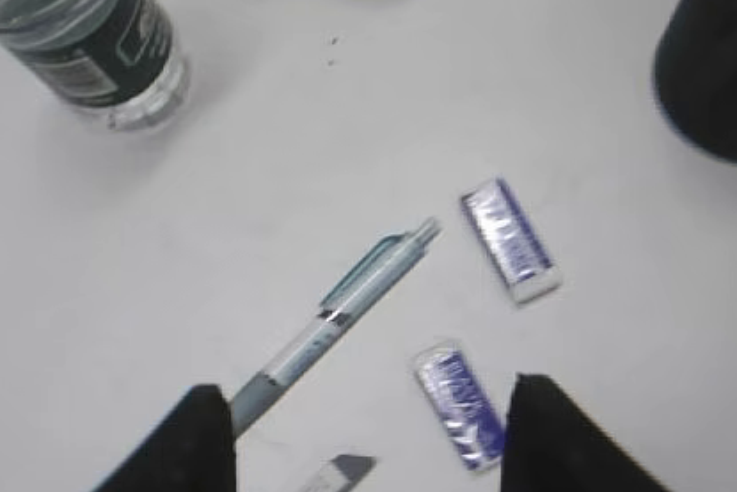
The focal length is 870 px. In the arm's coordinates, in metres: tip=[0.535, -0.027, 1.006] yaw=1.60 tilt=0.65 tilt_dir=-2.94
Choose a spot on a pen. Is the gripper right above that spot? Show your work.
Pen: pixel (324, 318)
Going straight down, the gripper lands at: (438, 454)
Gap right in the picture ~ -0.046 m
Gap up in the picture ~ 0.055 m
Picture right, in the arm's axes = (cos(yaw), sin(yaw)) = (cos(1.60), sin(1.60)) = (-0.029, 1.000)
Picture up, in the arm's axes = (-sin(yaw), cos(yaw)) = (-1.000, -0.029)
Move = gap right * picture right + gap up * picture up = -0.046 * (-0.029, 1.000) + 0.055 * (-1.000, -0.029) = (-0.054, -0.048) m
New position = tip + move = (0.535, -0.027) + (-0.054, -0.048) = (0.481, -0.075) m
Distance to move = sqrt((-0.054)**2 + (-0.048)**2) = 0.072 m
Lined up (within 0.02 m)? 0.072 >= 0.02, so no
